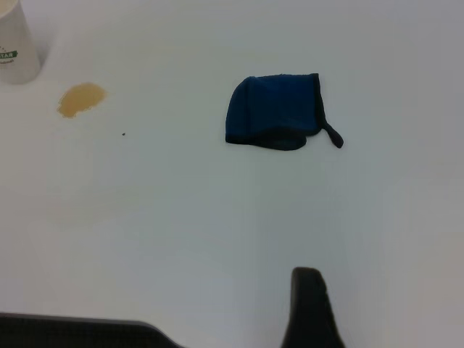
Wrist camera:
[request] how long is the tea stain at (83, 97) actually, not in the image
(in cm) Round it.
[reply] 7 cm
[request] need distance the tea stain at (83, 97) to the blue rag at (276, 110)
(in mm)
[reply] 277 mm
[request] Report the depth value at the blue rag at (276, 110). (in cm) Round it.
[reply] 61 cm
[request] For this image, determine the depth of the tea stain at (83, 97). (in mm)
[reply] 636 mm
